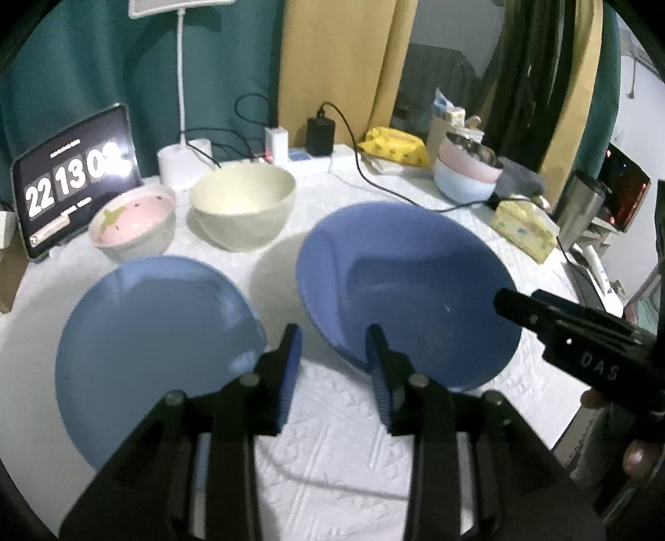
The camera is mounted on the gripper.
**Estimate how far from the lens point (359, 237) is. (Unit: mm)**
218mm

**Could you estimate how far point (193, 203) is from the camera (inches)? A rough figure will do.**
9in

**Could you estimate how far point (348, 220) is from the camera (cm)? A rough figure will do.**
21cm

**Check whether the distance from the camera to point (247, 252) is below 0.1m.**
nope

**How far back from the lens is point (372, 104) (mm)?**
424mm

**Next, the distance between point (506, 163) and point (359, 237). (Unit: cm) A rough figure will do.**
51cm

